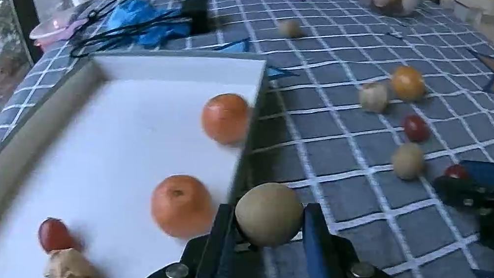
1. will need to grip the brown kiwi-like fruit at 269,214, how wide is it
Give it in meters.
0.026 meters
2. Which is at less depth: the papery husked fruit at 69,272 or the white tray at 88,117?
the papery husked fruit
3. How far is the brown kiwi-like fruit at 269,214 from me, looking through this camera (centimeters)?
10.9 centimeters
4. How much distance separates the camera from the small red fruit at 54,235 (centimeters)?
14.5 centimeters
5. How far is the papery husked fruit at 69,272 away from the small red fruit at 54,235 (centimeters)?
3.4 centimeters
